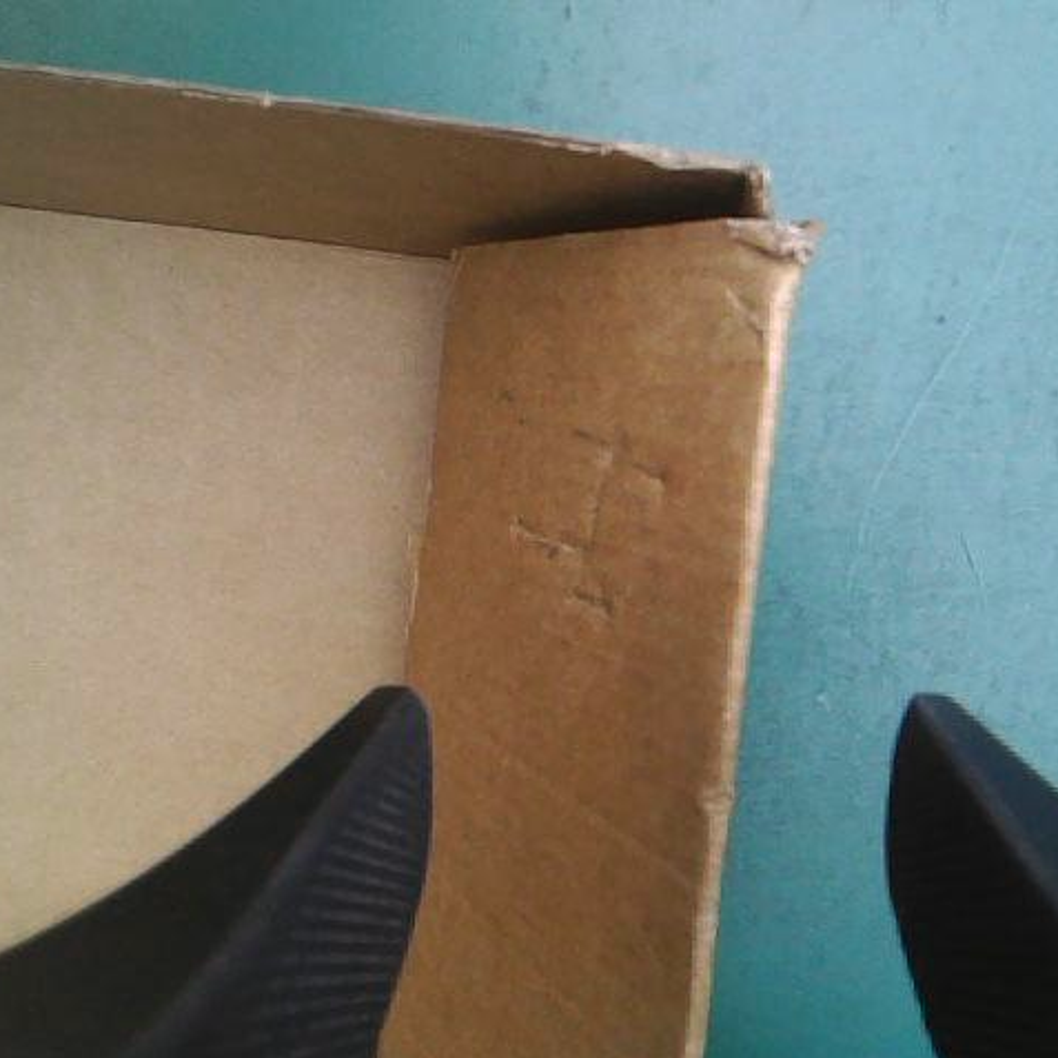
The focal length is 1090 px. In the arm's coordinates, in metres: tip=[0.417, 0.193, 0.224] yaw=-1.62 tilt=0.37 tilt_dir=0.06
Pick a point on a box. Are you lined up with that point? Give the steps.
Box: at (336, 400)
Spot straight below the gripper: (666, 716)
Offset right in the picture ≈ -0.077 m
Offset up in the picture ≈ 0.049 m
Picture right, in the arm's axes = (cos(yaw), sin(yaw)) = (cos(-1.62), sin(-1.62)) = (-0.049, -0.999)
Picture up, in the arm's axes = (-sin(yaw), cos(yaw)) = (0.999, -0.049)
Move = offset right × picture right + offset up × picture up = -0.077 × (-0.049, -0.999) + 0.049 × (0.999, -0.049) = (0.053, 0.075) m
Target = tip + move = (0.417, 0.193) + (0.053, 0.075) = (0.470, 0.268) m
Length of the move = √(0.053² + 0.075²) = 0.092 m
Lined up (within 0.02 m)? 0.092 ≥ 0.02, so no
